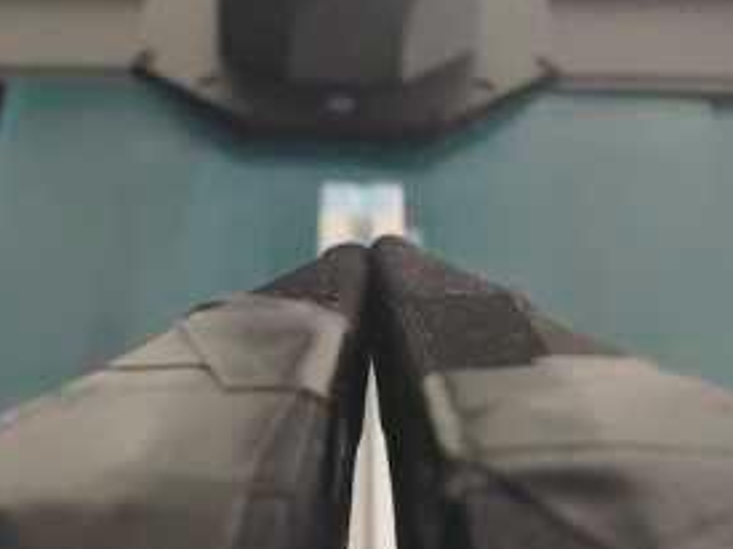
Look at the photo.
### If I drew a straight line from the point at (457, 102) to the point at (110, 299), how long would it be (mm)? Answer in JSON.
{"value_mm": 195}

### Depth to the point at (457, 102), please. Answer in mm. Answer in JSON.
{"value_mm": 741}

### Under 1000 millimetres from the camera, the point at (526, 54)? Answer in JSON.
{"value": true}

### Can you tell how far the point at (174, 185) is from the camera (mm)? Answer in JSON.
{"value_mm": 695}

